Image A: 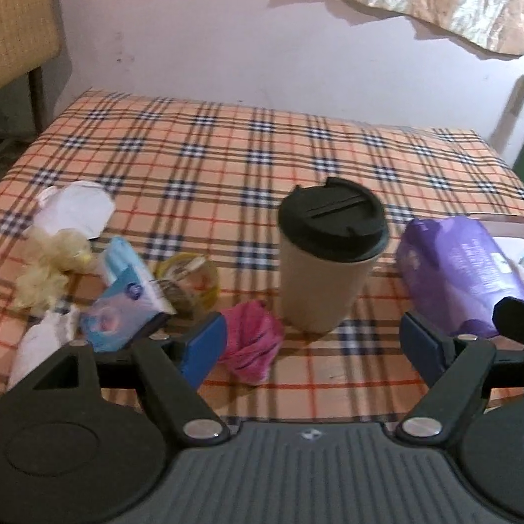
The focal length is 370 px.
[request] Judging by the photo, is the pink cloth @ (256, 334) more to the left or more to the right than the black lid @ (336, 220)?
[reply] left
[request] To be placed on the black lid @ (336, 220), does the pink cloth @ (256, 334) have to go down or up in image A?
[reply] up
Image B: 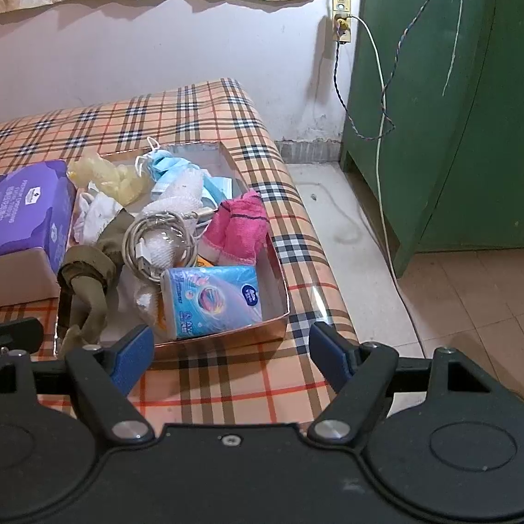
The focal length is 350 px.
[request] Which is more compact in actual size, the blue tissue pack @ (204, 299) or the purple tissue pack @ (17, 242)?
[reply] the blue tissue pack
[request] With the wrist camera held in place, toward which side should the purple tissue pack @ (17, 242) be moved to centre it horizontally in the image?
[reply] right
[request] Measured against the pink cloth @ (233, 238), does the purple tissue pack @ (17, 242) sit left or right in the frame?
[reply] left
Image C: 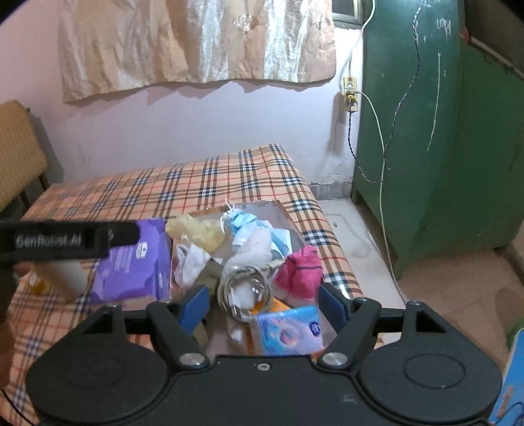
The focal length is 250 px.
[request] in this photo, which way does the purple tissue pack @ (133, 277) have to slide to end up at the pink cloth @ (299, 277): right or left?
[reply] right
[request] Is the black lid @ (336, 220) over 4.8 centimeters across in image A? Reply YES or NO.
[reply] YES
